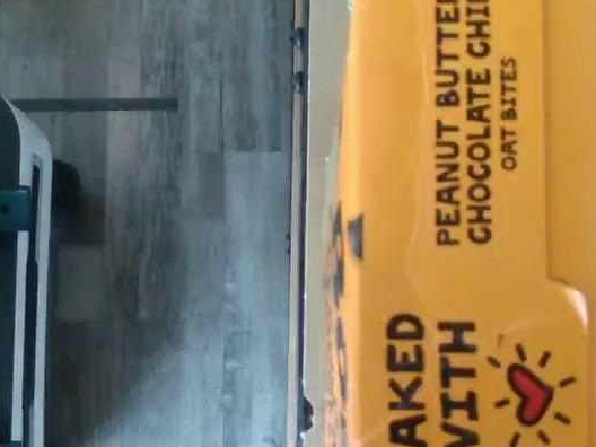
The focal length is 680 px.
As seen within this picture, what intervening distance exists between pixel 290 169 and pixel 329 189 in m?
0.755

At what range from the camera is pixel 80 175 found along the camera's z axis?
3.260 feet

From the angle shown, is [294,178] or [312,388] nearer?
[312,388]

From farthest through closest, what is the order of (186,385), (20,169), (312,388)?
1. (186,385)
2. (20,169)
3. (312,388)

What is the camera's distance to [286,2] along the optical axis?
1.062m

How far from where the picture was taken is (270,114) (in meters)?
1.033

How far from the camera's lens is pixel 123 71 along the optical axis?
1.033m

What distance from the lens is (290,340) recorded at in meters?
0.937

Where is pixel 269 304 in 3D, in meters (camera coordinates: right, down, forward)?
(-0.042, 0.118, 0.987)

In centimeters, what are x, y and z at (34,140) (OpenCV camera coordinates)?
(-27.2, -8.5, 71.3)

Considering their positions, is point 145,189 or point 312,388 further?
point 145,189

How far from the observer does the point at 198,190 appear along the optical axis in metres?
1.009

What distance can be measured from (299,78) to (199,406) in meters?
0.749

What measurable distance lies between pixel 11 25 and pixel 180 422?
639 mm

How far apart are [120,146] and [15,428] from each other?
1.588 feet

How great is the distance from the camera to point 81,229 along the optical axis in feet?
3.264

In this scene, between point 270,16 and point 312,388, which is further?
point 270,16

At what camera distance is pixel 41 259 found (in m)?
0.719

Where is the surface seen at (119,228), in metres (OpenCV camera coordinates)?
(-0.261, 0.008, 0.997)

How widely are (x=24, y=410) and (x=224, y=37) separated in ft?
2.043

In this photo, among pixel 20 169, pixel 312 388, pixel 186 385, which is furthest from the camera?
pixel 186 385

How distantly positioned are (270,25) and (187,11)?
12.6 centimetres

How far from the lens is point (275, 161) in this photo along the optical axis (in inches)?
40.21
